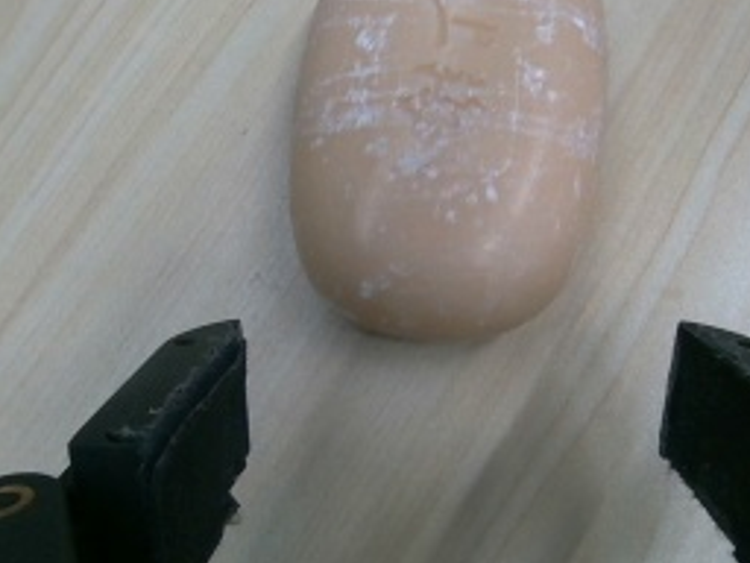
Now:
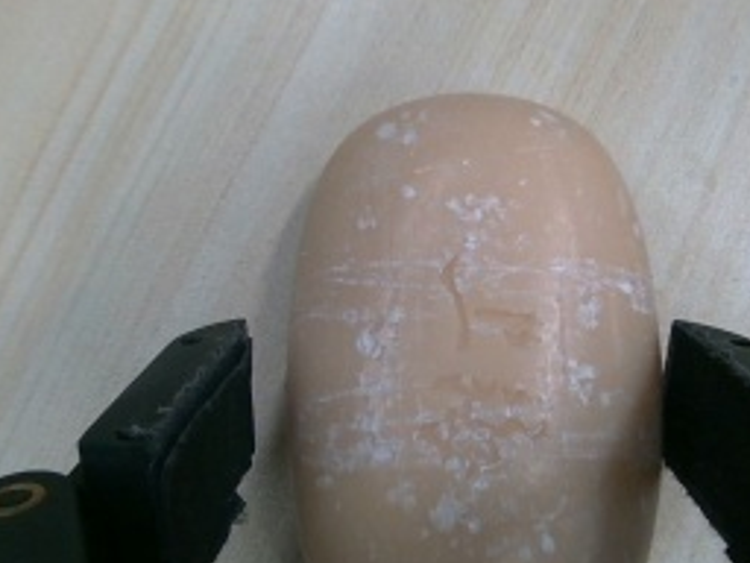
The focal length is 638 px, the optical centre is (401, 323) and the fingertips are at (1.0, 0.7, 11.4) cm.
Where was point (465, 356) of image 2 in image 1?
[441, 51]
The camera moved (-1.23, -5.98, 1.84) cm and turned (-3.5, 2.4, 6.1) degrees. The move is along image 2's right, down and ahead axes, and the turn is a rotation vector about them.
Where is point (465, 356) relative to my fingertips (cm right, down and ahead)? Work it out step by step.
In image 1: (441, 51)
Lens distortion: small
Corrected for the turn = (441, 51) rotated by (3.5, -2.4, -6.1) degrees = (383, 3)
Shift in y = 3 - 356 = -353 px
Pixels from centre = 3 - 323 = -320 px
Depth = (focal length × move down - pixels from centre × move ahead) / shift = (638 × (-5.98) - (-320) × 1.84) / (-353) = (-3815.24 - (-588.8)) / (-353) = -3226.44 / (-353) = 9.1 cm
Right of the camera = (x - centre x) × depth / focal length = (465 - 401) × 9.1 / 638 = 0.9 cm
Down from the camera = (y - centre y) × depth / focal length = (356 - 323) × 9.1 / 638 = 0.5 cm
From the fingertips = (right, down, depth) - fingertips = (0.9, 0.5, 9.1) - (1.0, 0.7, 11.4) = (-0.1, -0.2, -2.3) cm
Would closing now pinch that exact spot? yes
